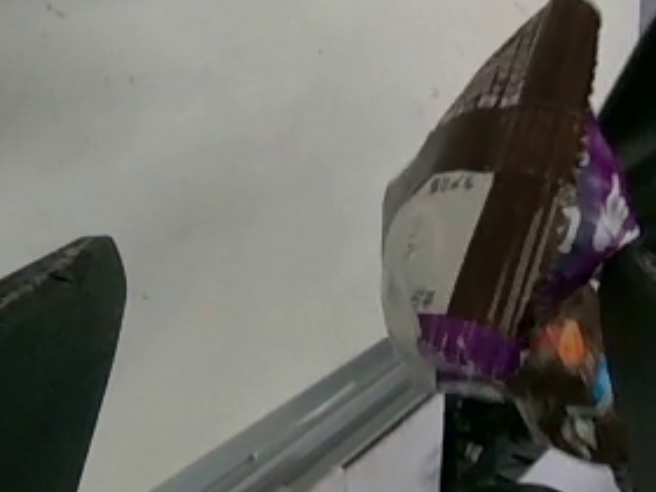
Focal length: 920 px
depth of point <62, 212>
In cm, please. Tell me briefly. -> Point <62, 212> lies at roughly 26.1 cm from the camera.
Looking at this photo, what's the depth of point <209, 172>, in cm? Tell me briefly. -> From the lens, point <209, 172> is about 30.9 cm away.
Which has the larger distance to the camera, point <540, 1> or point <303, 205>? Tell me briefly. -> Comparing point <303, 205> and point <540, 1>, the more distant object is point <540, 1>.
